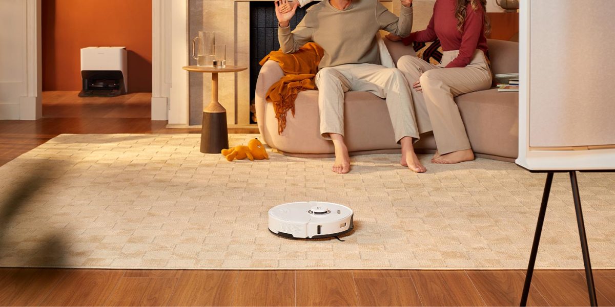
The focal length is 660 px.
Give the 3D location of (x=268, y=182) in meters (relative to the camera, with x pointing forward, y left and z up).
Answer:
(3.32, 0.20, -0.15)

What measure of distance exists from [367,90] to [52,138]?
2.20 meters

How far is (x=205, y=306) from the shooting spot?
1.84m

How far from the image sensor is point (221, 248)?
2.31 metres

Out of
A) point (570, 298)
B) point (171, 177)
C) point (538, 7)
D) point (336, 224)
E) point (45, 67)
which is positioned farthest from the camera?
point (45, 67)

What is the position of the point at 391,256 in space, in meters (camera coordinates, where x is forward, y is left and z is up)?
(2.24, -0.28, -0.35)

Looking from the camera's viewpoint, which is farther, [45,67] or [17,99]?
[45,67]

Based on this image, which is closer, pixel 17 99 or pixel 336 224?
pixel 336 224

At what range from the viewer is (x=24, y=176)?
1.28ft

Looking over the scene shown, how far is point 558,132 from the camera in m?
1.39

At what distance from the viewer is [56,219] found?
2580 millimetres

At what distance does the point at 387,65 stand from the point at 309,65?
0.51m

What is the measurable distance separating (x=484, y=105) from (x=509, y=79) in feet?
1.19

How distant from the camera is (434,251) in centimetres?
229

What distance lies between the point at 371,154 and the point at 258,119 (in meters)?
0.74

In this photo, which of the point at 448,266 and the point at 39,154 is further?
the point at 39,154

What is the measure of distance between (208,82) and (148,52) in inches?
117

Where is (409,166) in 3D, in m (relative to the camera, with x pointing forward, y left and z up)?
(3.65, -0.56, -0.07)

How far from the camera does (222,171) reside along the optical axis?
360 cm

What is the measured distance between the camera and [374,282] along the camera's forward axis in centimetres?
202

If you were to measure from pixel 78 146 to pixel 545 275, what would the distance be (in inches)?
123

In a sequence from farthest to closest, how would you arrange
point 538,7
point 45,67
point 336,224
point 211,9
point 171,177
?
1. point 45,67
2. point 211,9
3. point 171,177
4. point 336,224
5. point 538,7

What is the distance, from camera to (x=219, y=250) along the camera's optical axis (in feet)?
7.52
